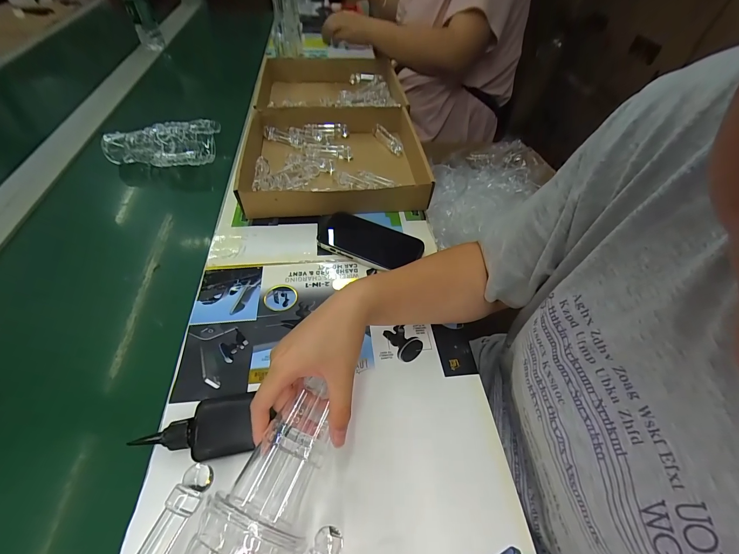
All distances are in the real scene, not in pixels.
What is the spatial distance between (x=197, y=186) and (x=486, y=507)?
0.667 meters

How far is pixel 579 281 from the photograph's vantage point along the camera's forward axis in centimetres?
25.6

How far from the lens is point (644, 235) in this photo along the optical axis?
21.3 cm

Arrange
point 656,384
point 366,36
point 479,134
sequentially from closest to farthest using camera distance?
1. point 656,384
2. point 366,36
3. point 479,134

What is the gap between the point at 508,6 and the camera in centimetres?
67.1

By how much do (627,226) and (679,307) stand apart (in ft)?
0.194

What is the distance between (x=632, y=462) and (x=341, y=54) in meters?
1.135

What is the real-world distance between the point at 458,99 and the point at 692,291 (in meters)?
0.826

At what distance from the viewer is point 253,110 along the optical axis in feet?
2.072

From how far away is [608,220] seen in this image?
0.233 m

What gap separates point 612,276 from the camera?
23.4cm

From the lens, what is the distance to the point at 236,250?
0.472 meters

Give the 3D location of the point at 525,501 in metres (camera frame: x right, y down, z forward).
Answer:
(0.152, 0.219, 0.315)

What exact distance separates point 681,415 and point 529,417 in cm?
11.0

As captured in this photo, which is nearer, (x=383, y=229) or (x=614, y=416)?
(x=614, y=416)

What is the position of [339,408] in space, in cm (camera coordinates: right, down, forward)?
(-2.4, 10.6, 26.1)

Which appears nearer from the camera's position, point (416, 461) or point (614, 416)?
point (614, 416)

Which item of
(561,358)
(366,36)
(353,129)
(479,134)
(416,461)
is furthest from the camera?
(479,134)

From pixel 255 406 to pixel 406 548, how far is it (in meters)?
0.174

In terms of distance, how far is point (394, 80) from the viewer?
0.885 metres

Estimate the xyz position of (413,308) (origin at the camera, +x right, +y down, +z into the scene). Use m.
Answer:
(0.046, 0.033, 0.340)

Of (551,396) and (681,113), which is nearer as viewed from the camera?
(681,113)

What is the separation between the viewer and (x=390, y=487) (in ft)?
0.982
